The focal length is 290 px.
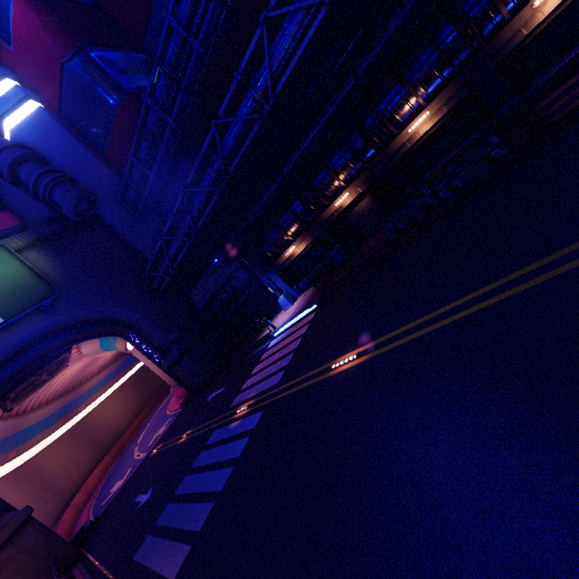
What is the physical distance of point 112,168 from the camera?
88.3 ft

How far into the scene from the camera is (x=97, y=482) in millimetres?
35312

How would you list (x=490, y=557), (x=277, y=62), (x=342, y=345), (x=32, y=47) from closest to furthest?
(x=490, y=557) → (x=342, y=345) → (x=277, y=62) → (x=32, y=47)

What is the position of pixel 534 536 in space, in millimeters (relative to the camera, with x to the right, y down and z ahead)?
(2412, 2439, 2854)

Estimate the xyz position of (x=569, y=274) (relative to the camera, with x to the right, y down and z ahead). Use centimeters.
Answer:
(462, -25, 477)

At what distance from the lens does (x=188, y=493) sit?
1066cm

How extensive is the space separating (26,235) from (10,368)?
995 centimetres

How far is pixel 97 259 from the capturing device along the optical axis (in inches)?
985

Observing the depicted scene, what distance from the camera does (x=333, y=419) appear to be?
697cm

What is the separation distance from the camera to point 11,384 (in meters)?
21.5

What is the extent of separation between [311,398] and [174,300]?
22.0 meters

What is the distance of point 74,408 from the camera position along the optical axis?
4319 centimetres

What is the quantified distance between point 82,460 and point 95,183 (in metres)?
35.1

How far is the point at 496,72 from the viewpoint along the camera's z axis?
11.6 meters

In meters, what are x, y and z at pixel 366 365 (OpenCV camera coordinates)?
(2.02, 2.00, 7.57)

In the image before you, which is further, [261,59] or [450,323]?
[261,59]

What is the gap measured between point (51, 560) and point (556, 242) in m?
22.8

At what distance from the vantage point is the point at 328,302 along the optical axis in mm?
14875

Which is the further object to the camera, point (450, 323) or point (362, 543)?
point (450, 323)

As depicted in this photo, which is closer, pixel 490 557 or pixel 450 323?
pixel 490 557

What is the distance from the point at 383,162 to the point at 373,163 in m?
0.48

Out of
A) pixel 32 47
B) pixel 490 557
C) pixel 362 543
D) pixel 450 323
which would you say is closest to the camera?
pixel 490 557

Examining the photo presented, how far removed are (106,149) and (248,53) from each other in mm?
20154
